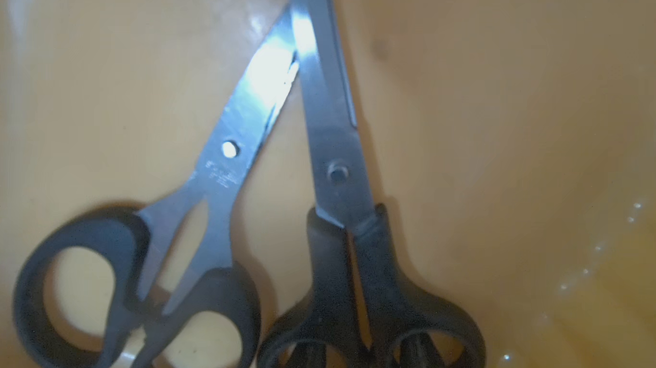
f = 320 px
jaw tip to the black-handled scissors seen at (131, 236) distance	0.068 meters
